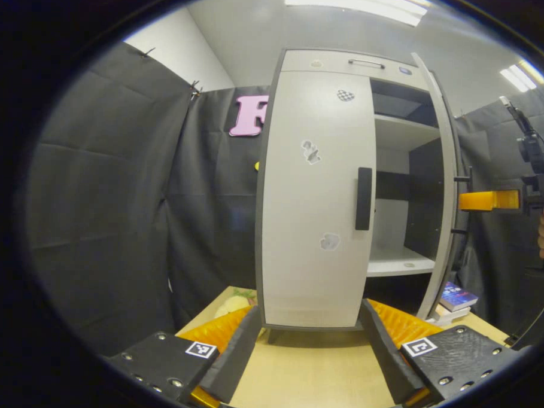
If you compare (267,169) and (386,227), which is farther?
(386,227)

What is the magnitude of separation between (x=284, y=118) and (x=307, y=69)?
0.696 ft

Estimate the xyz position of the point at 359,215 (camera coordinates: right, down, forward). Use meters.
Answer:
(0.180, 0.025, 0.362)

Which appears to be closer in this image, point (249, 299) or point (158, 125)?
point (249, 299)

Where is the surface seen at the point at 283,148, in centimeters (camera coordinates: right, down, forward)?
(2.3, -14.7, 42.6)

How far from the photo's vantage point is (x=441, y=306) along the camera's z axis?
0.342 metres

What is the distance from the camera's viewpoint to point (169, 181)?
1006 millimetres

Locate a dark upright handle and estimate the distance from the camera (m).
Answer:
(364, 198), 0.359 m

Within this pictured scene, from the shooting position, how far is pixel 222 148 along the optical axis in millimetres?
1013

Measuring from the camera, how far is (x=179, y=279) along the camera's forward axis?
0.982m

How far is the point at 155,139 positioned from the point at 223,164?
1.445 ft

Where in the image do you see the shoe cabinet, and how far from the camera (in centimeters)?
[315, 190], 41.2 centimeters

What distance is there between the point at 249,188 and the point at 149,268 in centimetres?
71.2

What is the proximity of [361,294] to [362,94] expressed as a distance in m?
0.594

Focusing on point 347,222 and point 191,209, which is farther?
point 191,209

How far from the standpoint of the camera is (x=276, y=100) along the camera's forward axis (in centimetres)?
43.2

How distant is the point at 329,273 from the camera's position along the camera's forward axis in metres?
0.406

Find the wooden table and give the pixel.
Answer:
(309, 375)

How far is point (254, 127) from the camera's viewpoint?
3.310 feet

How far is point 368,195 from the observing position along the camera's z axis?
13.99 inches
